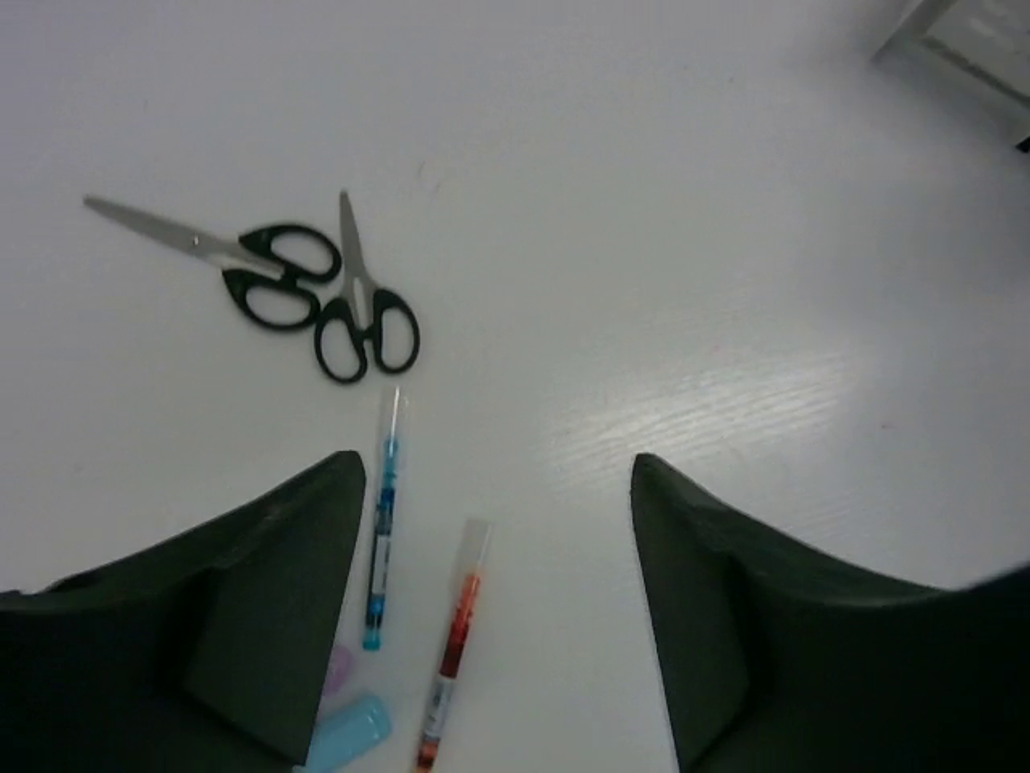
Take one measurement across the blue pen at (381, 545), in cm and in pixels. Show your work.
Actual size ≈ 14.1 cm
Opposite edges: (372, 650), (395, 387)
Size in the image = √((395 - 372)² + (650 - 387)²) = 264 px
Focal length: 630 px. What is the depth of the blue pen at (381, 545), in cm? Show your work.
Distance from the camera = focal length × actual size / size in the image = 630 × 14.1 / 264 = 33.6 cm
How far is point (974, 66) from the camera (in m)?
0.385
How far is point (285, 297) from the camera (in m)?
0.360
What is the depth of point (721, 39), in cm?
40.2
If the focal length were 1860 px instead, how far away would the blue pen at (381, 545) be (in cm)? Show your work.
Distance from the camera = focal length × actual size / size in the image = 1860 × 14.1 / 264 = 99.3 cm
